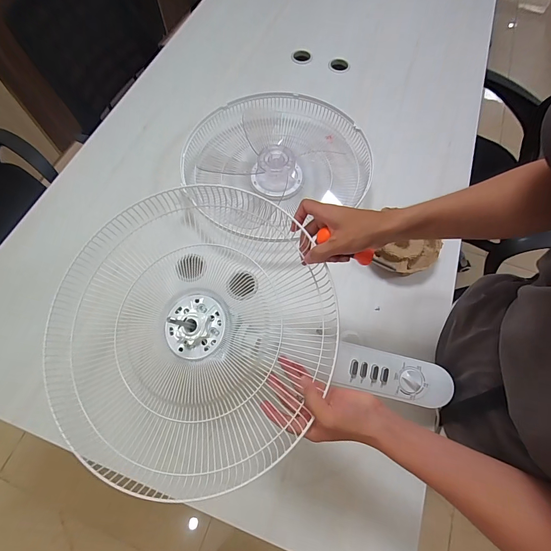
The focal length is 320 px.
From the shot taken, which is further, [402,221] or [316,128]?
[316,128]

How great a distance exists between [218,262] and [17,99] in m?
1.38

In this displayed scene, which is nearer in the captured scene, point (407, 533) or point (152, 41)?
point (407, 533)

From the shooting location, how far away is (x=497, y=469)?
1.153ft

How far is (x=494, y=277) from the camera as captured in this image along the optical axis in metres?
0.56

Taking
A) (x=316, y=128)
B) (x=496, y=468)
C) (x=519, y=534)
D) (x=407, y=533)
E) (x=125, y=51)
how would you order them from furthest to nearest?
(x=125, y=51)
(x=316, y=128)
(x=407, y=533)
(x=496, y=468)
(x=519, y=534)

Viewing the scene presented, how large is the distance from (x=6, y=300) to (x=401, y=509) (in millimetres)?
960

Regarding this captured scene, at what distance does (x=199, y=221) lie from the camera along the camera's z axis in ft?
2.44

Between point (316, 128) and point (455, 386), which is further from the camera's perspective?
point (316, 128)

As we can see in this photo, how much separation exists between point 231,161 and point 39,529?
134.1 centimetres

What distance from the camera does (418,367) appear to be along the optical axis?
0.55m

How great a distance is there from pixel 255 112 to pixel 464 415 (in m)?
0.83

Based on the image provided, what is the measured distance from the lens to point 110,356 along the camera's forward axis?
0.53m

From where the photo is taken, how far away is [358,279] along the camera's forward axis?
686 millimetres

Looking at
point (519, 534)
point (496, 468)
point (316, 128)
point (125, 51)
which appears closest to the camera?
point (519, 534)

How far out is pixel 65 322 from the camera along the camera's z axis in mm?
512

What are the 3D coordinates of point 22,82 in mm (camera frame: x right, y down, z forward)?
(-1078, -823, 1369)

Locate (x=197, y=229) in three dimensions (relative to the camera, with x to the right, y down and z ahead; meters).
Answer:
(-0.184, -0.109, 0.760)

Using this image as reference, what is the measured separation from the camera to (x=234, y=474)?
1.370 feet

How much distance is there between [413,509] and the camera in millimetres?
526

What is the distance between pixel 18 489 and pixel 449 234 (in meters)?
1.56

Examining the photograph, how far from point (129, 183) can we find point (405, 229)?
758 mm

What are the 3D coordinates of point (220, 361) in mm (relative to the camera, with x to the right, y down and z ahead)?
(-84, 131, 489)
